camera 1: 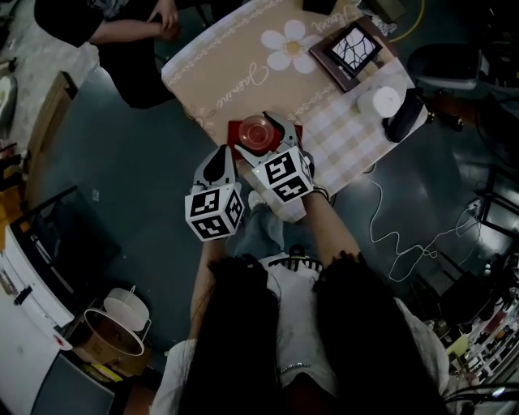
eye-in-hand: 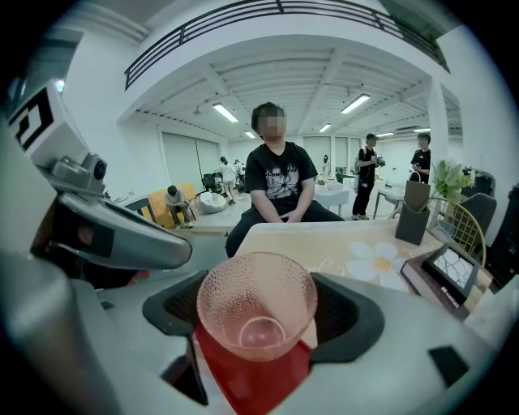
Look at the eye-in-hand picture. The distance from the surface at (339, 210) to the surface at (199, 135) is 4.39 m.
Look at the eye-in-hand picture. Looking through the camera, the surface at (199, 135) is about 3.39 m away.
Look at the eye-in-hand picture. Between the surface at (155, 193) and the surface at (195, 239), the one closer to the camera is the surface at (195, 239).
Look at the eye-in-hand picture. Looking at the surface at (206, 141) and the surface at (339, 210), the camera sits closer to the surface at (339, 210).
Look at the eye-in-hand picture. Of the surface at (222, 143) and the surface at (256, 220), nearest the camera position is the surface at (256, 220).
